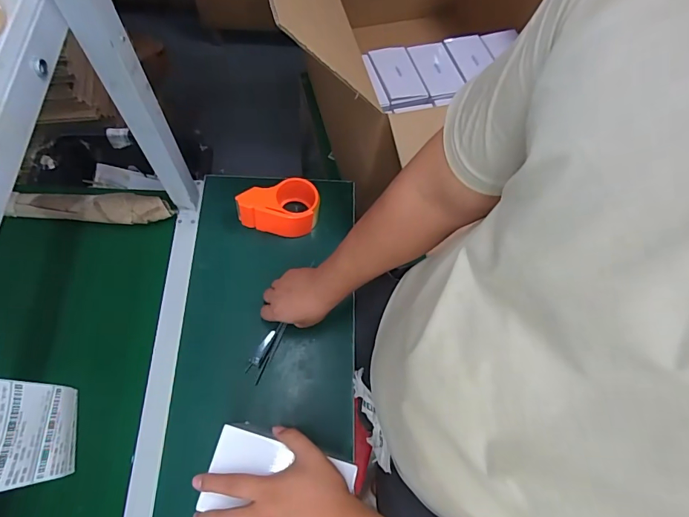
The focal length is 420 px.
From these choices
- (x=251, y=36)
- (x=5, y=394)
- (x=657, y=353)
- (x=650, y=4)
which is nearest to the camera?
(x=650, y=4)

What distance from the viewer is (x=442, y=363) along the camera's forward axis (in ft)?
1.130

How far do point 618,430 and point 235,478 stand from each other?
1.207ft

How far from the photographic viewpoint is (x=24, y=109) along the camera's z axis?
368 mm

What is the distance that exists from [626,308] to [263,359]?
572 millimetres

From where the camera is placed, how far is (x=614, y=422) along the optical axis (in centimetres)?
24.5

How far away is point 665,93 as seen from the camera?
0.632 feet

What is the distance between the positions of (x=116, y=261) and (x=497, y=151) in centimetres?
84.2

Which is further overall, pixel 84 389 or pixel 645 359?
pixel 84 389

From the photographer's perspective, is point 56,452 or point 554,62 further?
point 56,452

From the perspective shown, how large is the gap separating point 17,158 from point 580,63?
0.438m

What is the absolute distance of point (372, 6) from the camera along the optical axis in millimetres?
1270

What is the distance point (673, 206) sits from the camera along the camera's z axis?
0.196 metres

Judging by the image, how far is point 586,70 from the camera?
0.721ft

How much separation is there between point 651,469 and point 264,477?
1.158 feet

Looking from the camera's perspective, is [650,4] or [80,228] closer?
[650,4]

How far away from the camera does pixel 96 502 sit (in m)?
0.790

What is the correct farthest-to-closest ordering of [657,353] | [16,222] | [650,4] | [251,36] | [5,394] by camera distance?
[251,36], [16,222], [5,394], [657,353], [650,4]

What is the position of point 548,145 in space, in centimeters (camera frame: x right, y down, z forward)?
(11.0, -6.2, 23.9)

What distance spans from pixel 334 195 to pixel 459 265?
1.649ft

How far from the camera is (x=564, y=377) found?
273 mm

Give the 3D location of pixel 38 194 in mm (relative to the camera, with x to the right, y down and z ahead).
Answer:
(-590, -122, 761)

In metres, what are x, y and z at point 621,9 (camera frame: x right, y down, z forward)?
(0.128, -0.116, 0.205)
